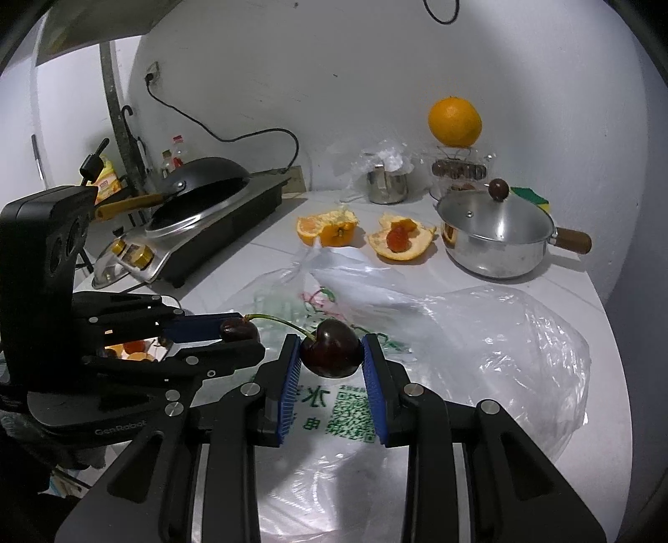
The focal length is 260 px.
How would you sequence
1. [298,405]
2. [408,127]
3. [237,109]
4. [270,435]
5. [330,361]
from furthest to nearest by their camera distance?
[237,109]
[408,127]
[298,405]
[330,361]
[270,435]

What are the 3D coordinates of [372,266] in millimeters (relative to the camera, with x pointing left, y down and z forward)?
(-35, -6, 213)

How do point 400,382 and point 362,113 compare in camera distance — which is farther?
point 362,113

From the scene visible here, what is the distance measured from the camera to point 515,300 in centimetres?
9.7

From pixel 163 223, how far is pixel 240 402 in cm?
50.8

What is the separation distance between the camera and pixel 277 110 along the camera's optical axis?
57.6cm

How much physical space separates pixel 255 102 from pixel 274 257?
491 millimetres

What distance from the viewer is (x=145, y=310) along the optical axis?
0.458 feet

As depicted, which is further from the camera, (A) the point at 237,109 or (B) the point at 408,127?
(A) the point at 237,109

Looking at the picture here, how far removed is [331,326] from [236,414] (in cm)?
5.9

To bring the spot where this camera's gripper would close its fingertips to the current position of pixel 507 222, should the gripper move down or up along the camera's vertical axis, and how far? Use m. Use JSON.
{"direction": "up", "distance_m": 0.100}

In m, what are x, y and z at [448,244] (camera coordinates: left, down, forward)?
(-0.157, -0.039, 0.316)

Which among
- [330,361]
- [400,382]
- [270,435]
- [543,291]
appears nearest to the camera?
[270,435]

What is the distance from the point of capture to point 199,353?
12.3cm

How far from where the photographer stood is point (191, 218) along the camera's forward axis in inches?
16.54

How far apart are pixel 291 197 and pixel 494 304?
62.5cm

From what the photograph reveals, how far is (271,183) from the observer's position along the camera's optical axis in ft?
1.744

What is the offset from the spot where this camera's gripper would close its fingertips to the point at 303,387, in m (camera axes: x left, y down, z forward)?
(0.026, 0.067, 0.088)

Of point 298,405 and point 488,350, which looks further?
point 298,405

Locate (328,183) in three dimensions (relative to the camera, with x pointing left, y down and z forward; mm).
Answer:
(5, -242, 657)

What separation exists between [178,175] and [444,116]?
0.583m

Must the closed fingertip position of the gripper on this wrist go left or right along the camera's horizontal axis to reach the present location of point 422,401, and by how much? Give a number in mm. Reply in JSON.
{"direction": "right", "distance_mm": 28}

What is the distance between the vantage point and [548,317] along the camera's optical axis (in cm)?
8.3

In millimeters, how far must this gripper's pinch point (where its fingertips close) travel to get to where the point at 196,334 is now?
94

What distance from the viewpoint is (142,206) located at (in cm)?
39.5

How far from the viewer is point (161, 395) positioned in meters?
0.088

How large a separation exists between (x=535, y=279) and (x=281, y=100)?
67.6 cm
